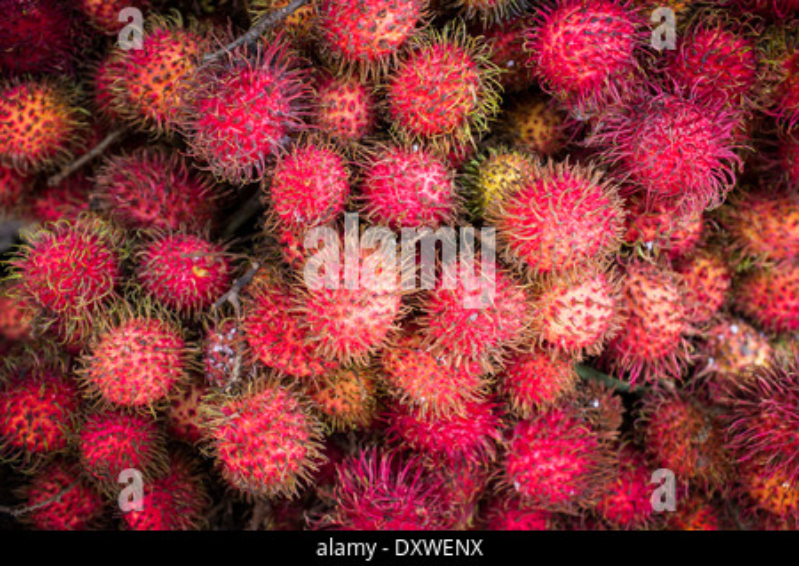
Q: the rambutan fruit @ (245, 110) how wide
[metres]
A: 0.061 m
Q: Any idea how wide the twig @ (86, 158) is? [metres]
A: 0.004 m
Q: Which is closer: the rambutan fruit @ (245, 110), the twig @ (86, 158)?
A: the rambutan fruit
